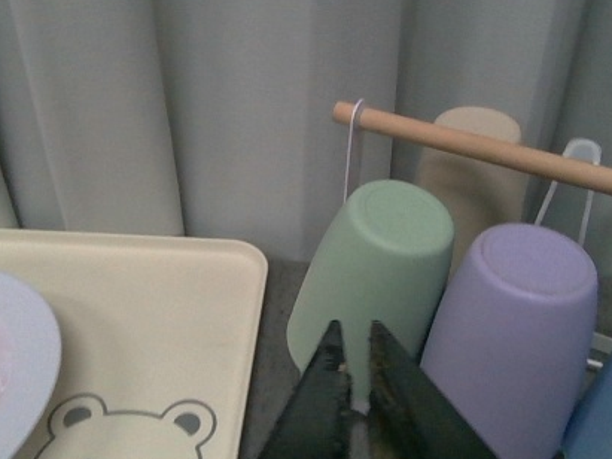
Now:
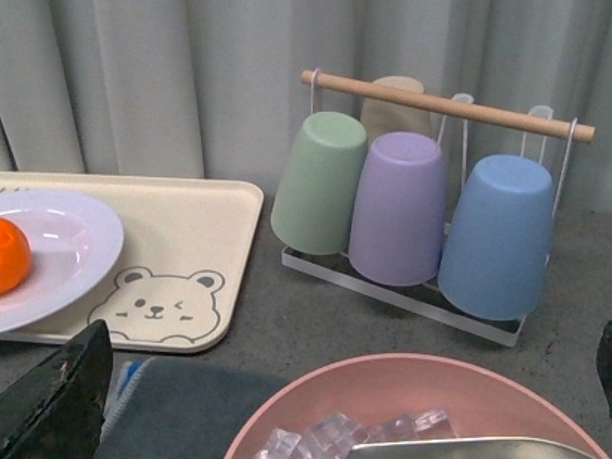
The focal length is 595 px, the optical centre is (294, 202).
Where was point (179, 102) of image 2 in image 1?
[144, 135]
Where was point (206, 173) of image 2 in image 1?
[185, 225]
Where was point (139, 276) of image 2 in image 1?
[85, 413]
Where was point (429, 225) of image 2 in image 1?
[569, 389]
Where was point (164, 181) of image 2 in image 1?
[127, 238]
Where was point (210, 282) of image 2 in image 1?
[195, 424]
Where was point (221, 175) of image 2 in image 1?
[206, 229]
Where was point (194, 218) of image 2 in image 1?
[169, 301]
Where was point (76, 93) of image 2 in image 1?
out of view
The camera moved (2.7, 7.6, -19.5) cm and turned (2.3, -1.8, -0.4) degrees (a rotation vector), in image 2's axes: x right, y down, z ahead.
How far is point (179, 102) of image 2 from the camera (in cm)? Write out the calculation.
Match in image 1: (144, 135)
Lens distortion: small
Without the rotation = (144, 135) rotated by (-2.3, 1.8, 0.4) degrees = (165, 159)
Parallax in y = 159 - 102 = 57 px
Pixels from centre = 159 - 202 = -43 px
Depth = (focal length * move down - pixels from centre * move ahead) / parallax = (595 * 7.6 - (-43) * (-19.5)) / 57 = (4522 - 838.5) / 57 = 3683.5 / 57 = 64.6 cm
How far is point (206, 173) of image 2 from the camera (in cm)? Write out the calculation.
Match in image 1: (185, 225)
Lens distortion: small
Without the rotation = (185, 225) rotated by (-2.3, 1.8, 0.4) degrees = (204, 248)
Parallax in y = 248 - 173 = 75 px
Pixels from centre = 248 - 202 = 46 px
Depth = (focal length * move down - pixels from centre * move ahead) / parallax = (595 * 7.6 - 46 * (-19.5)) / 75 = (4522 - (-897)) / 75 = 5419 / 75 = 72.3 cm
